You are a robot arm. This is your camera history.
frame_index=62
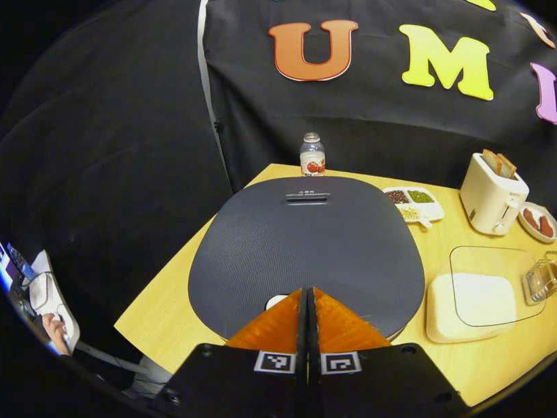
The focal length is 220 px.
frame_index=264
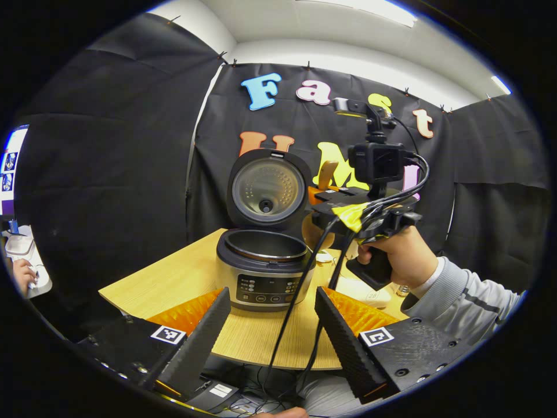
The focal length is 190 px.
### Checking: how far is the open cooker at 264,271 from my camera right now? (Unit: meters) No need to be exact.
About 0.31 m.

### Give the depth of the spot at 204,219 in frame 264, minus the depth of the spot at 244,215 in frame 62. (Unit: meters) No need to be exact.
0.78 m.

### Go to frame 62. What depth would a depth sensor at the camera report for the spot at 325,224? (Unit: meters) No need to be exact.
About 0.20 m.

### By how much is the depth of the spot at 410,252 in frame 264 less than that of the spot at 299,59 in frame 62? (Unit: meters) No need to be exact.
0.38 m.

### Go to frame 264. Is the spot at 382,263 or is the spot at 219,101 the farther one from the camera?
The spot at 219,101.

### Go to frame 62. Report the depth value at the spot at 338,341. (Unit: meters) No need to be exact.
About 0.08 m.

